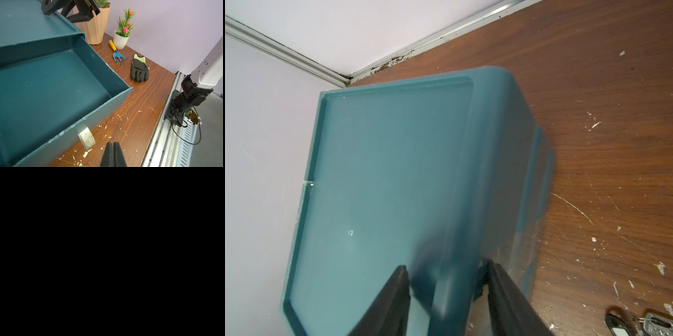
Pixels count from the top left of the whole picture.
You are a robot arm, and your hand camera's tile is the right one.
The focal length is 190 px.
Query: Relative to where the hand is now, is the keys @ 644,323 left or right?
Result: Should be right.
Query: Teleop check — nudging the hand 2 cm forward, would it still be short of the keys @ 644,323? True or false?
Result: True
